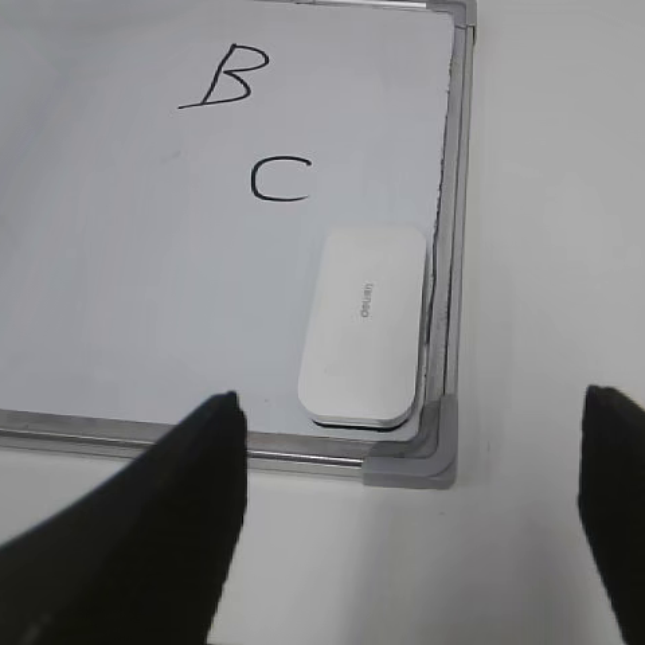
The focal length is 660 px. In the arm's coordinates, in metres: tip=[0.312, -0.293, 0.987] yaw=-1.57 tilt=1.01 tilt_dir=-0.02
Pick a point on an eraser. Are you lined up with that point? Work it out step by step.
Eraser: at (363, 327)
Spot straight below the gripper: (387, 614)
Gap right in the picture ≈ -0.015 m
Gap up in the picture ≈ 0.141 m
Picture right, in the arm's axes = (cos(yaw), sin(yaw)) = (cos(-1.57), sin(-1.57)) = (0.001, -1.000)
Picture up, in the arm's axes = (-sin(yaw), cos(yaw)) = (1.000, 0.001)
Move = gap right · picture right + gap up · picture up = -0.015 · (0.001, -1.000) + 0.141 · (1.000, 0.001) = (0.141, 0.015) m
Goal = tip + move = (0.312, -0.293) + (0.141, 0.015) = (0.453, -0.278) m
Length of the move = √(0.141² + 0.015²) = 0.142 m
Lined up (within 0.02 m)? 0.142 ≥ 0.02, so no
